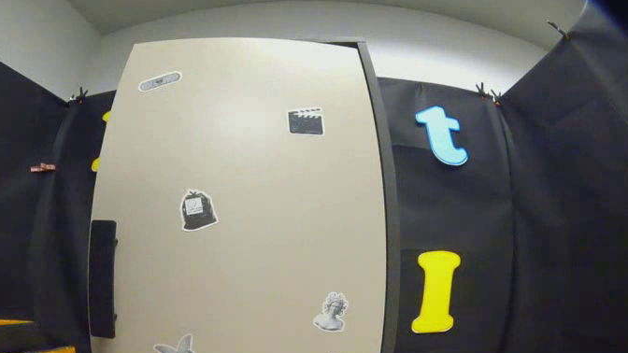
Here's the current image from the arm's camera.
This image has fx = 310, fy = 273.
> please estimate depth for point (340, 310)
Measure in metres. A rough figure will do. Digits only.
0.28
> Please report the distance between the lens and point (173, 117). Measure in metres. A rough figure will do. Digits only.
0.33
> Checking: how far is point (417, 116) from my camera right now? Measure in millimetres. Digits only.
1004
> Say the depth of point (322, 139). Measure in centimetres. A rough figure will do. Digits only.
35
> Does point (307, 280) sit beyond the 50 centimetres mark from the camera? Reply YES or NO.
NO
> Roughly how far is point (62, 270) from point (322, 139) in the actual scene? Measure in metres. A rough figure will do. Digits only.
1.00
